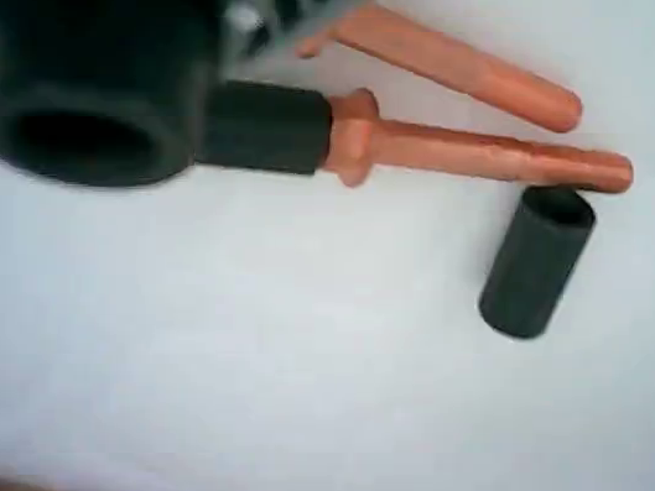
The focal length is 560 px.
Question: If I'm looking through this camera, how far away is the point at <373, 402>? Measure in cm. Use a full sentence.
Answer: The point at <373, 402> lies at roughly 22.0 centimetres from the camera.

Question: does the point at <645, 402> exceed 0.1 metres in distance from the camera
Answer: yes

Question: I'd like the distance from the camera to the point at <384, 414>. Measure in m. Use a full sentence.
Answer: The camera sees the point at <384, 414> at a depth of 0.220 metres.

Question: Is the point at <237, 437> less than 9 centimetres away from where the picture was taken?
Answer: no

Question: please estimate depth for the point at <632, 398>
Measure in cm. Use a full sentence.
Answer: The z-distance from the camera to the point at <632, 398> is 21.5 centimetres.

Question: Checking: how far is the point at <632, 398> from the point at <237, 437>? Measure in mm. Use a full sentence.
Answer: The direct distance between the point at <632, 398> and the point at <237, 437> works out to 156 millimetres.

